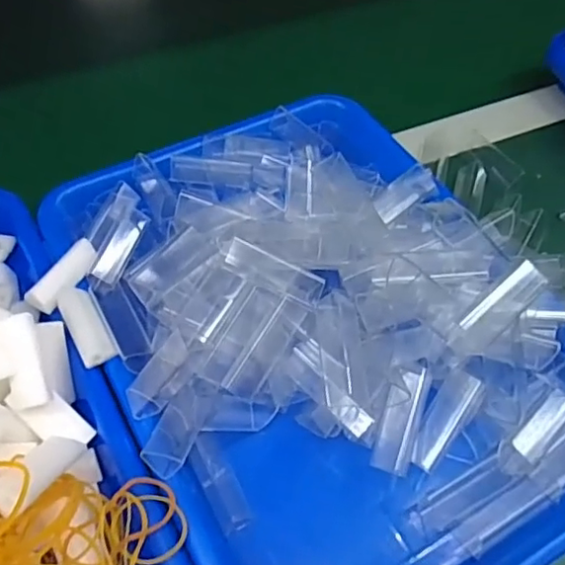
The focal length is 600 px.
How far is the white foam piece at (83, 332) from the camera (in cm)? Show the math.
Opposite edges: (68, 288), (103, 362)
Actual span ≈ 4.5 cm
Apparent span = √((103 − 68)² + (362 − 288)²) = 82 px
Distance = focal length × actual span ÷ apparent span = 600 × 4.5 ÷ 82 = 32.9 cm
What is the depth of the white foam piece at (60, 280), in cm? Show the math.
Opposite edges: (93, 246), (34, 307)
Actual span ≈ 4.8 cm
Apparent span = √((93 − 34)² + (307 − 246)²) = 85 px
Distance = focal length × actual span ÷ apparent span = 600 × 4.8 ÷ 85 = 33.9 cm
